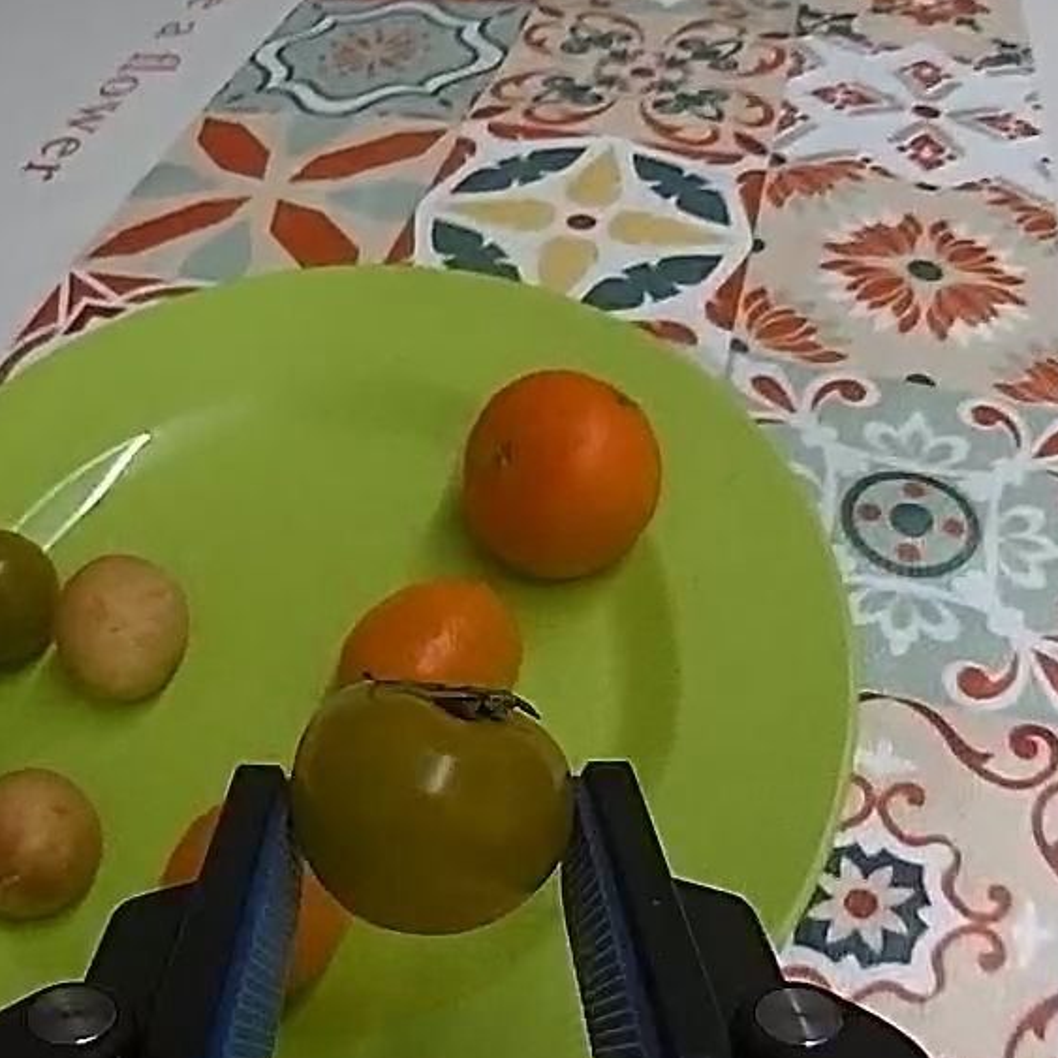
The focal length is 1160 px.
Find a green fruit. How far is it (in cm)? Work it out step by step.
Position in the image: (2, 587)
Endpoints: (1, 530), (1, 668)
Apparent size = 668 − 530 = 138 px
Actual size ≈ 2.9 cm
Depth = focal length × actual size / apparent size = 1160 × 2.9 / 138 = 24.4 cm
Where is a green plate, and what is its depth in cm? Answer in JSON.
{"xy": [264, 435], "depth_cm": 27.5}
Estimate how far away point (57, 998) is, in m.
0.08
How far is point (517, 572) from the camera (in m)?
0.24
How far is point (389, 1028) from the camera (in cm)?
17.6
